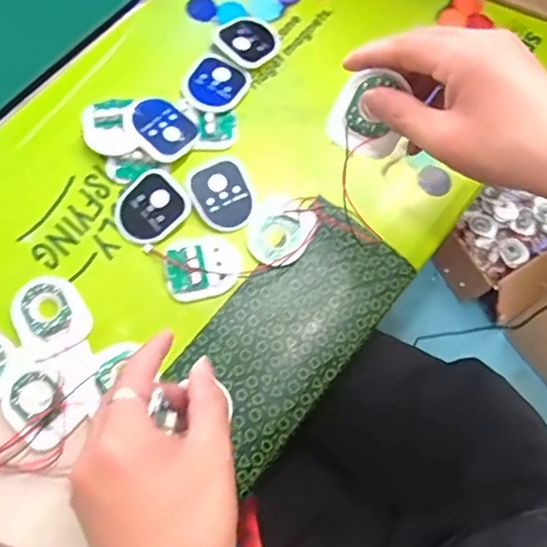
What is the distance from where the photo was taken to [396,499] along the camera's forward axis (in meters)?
0.532

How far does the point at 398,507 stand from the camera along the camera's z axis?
1.732 feet

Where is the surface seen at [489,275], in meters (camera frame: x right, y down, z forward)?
(0.475, 0.004, 1.223)

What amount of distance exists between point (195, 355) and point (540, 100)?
285mm

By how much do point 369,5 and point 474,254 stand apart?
0.797m

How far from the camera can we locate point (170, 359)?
41.7cm

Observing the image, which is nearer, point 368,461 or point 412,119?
point 412,119

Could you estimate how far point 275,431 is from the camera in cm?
41.2

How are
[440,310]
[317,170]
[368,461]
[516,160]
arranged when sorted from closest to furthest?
1. [516,160]
2. [317,170]
3. [368,461]
4. [440,310]

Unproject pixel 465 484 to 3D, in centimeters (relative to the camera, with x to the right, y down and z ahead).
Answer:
(17.6, 19.5, 51.3)

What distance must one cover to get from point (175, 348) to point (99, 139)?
0.600ft

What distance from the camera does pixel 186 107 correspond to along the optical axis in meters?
0.473

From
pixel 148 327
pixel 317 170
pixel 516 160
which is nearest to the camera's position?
pixel 516 160

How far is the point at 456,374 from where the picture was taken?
0.562 metres

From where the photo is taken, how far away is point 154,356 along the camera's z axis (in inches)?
12.44

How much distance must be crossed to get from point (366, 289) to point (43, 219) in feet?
0.868

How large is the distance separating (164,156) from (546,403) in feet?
3.622

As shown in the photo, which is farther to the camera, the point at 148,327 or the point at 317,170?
the point at 317,170

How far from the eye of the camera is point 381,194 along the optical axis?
487mm

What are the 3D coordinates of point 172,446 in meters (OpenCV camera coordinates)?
(-0.051, 0.087, 0.279)

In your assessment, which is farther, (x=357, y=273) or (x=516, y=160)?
(x=357, y=273)

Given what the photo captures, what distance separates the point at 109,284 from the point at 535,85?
31.7 centimetres

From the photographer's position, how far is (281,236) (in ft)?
1.484
